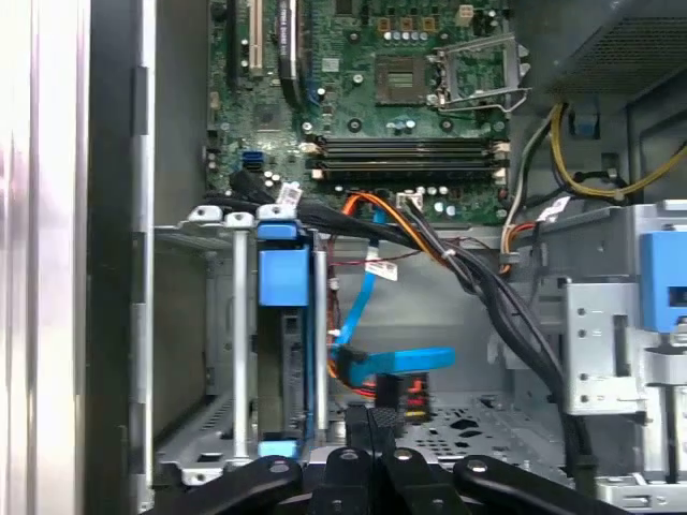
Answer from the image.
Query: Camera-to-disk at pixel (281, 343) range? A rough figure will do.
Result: ~20 centimeters.
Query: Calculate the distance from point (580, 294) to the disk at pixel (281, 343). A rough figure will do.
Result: ~14 centimeters.
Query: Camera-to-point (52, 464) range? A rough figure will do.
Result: ~35 centimeters.
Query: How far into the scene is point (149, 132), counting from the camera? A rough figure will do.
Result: ~19 centimeters.
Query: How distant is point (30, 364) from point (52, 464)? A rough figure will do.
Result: ~9 centimeters.
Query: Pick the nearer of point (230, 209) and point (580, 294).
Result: Point (580, 294).
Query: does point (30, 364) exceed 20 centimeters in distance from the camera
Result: Yep.
